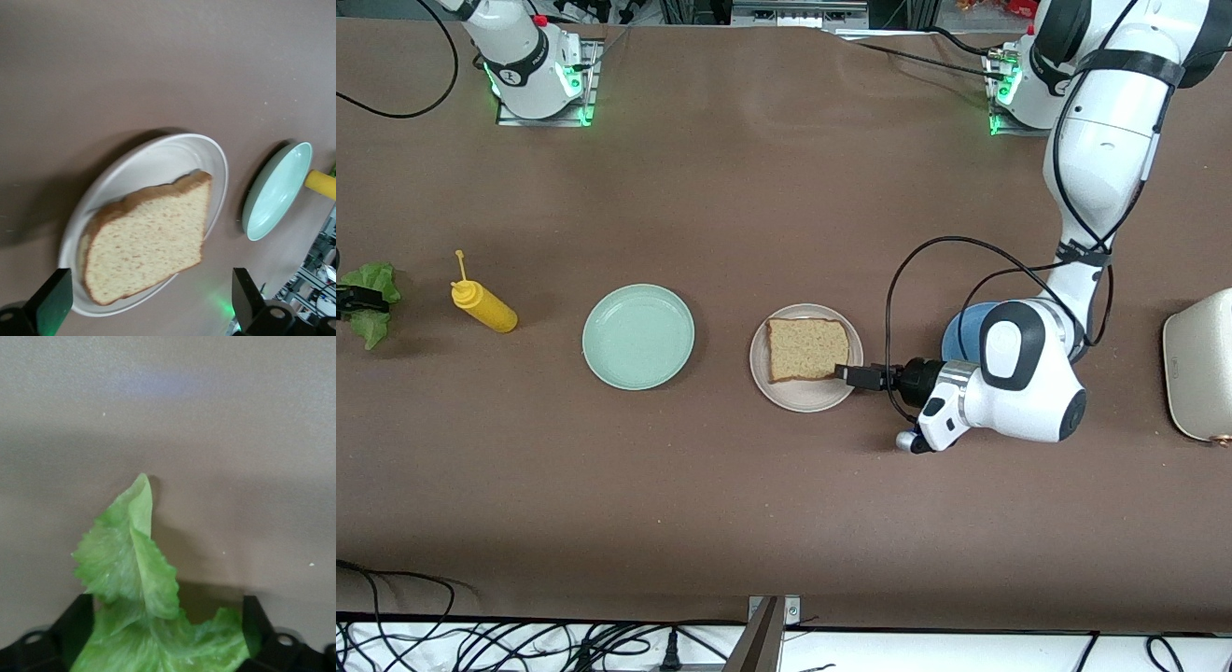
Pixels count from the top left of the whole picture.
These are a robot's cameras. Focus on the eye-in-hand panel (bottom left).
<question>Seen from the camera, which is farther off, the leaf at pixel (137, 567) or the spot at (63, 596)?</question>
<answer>the spot at (63, 596)</answer>
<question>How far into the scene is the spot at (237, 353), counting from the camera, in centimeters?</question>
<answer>about 11.6 cm</answer>
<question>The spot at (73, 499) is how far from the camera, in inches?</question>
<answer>about 5.8 in</answer>
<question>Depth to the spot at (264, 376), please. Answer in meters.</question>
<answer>about 0.116 m</answer>
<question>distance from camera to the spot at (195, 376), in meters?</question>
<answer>about 0.121 m</answer>
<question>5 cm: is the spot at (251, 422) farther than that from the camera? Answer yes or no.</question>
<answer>yes</answer>
